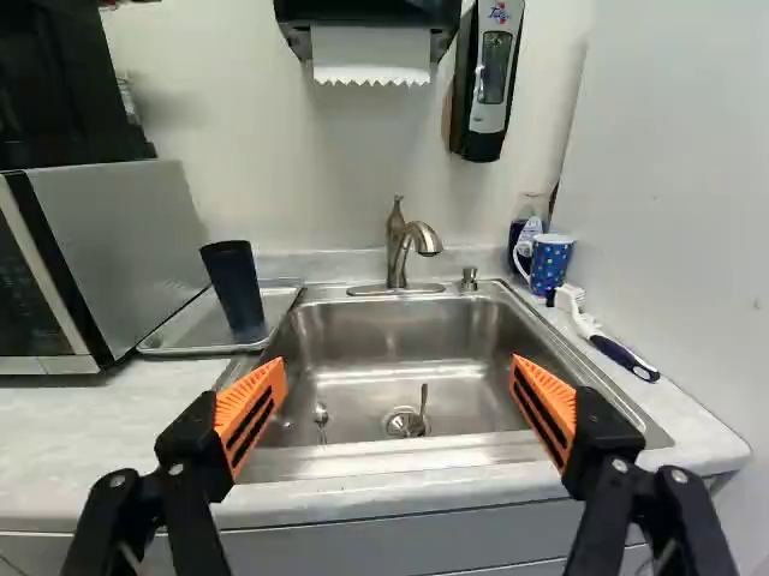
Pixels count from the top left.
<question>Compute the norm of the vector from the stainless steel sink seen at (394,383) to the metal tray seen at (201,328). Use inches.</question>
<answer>17.8</answer>
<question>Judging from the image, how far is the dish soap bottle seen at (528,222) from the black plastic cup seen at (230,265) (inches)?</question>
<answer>27.2</answer>
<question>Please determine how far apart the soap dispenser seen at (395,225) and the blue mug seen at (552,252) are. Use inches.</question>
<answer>14.6</answer>
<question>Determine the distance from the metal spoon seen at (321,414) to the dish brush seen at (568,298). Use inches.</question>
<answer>24.0</answer>
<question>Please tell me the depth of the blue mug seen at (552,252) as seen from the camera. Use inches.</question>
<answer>26.1</answer>
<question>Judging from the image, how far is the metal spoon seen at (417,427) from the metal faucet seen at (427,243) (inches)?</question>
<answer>15.8</answer>
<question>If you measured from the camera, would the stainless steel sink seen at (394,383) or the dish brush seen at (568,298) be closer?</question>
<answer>dish brush</answer>
